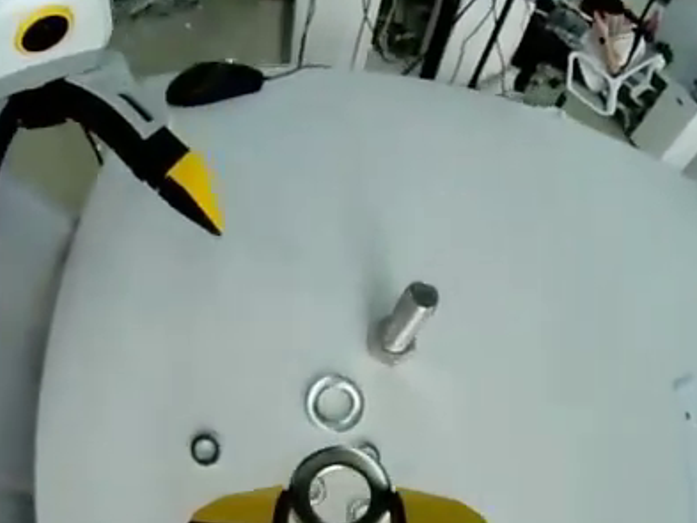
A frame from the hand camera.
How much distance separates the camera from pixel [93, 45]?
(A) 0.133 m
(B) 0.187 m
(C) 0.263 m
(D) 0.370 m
A
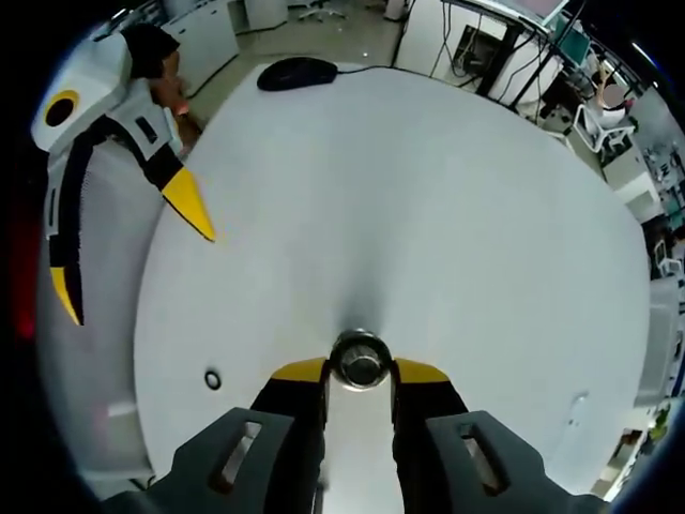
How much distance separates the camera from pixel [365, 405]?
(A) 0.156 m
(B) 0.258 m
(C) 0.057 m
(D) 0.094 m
A
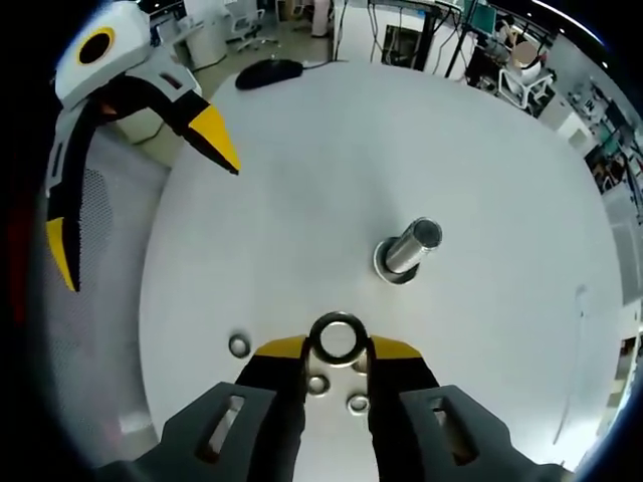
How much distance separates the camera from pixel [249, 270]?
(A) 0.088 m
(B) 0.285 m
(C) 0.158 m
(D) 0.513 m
C
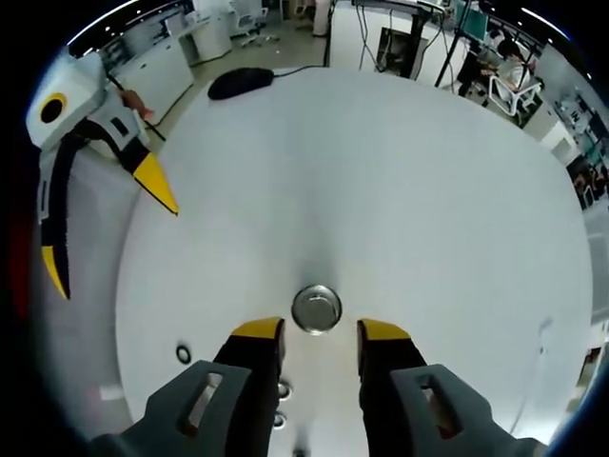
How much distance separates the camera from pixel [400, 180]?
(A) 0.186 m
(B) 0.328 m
A
